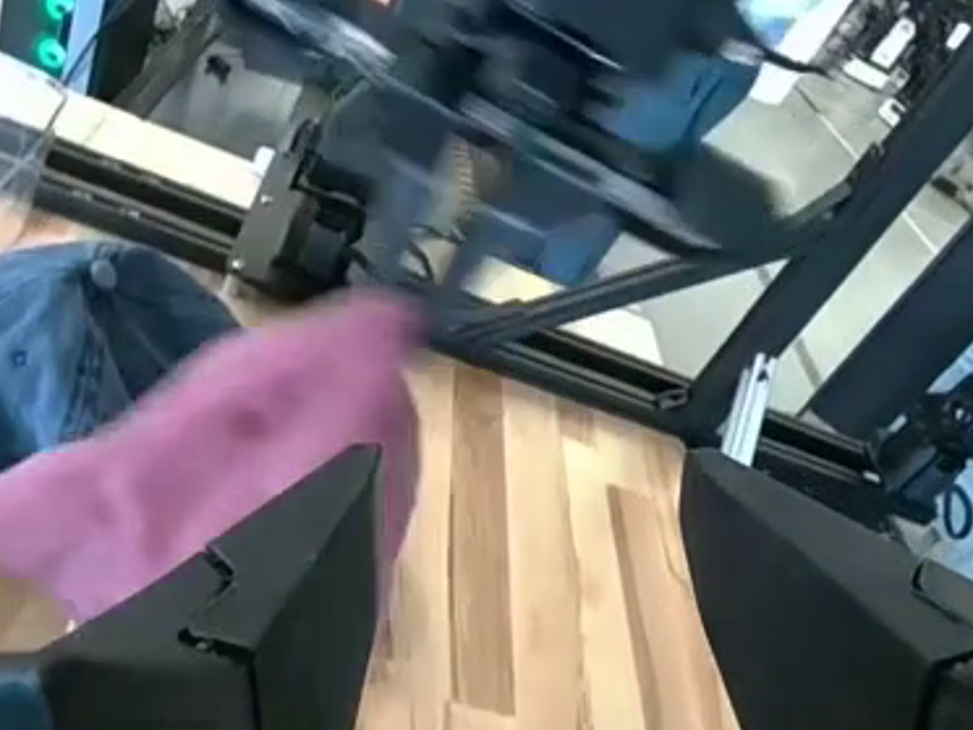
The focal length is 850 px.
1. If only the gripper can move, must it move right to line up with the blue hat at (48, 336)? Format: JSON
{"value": false}
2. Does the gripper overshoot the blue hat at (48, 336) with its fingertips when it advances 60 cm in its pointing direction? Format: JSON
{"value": true}
